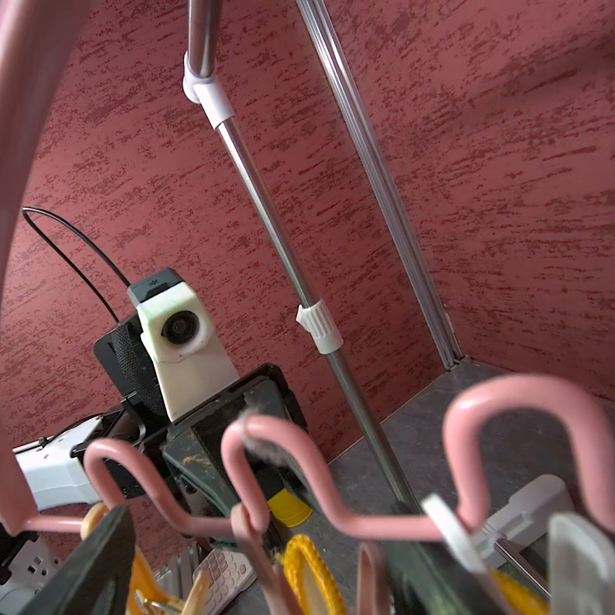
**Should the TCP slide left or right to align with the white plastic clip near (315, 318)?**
Pretty sure it's right.

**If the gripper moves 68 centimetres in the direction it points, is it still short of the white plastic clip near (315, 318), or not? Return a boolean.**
False

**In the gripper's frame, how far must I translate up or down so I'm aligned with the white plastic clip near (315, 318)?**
It's 8.1 centimetres down.

